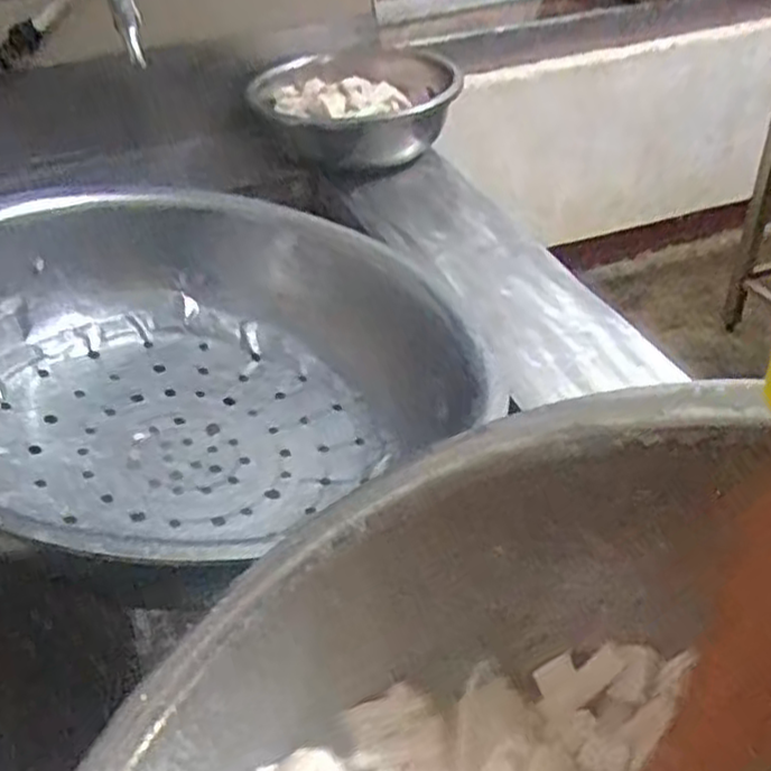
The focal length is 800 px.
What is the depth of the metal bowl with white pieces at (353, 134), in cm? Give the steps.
Edges: (244, 90), (462, 90)
Actual size ≈ 38.0 cm
Size in pixels = 462 - 244 = 218 px
Depth = focal length × actual size / size in pixels = 800 × 38.0 / 218 = 139.4 cm
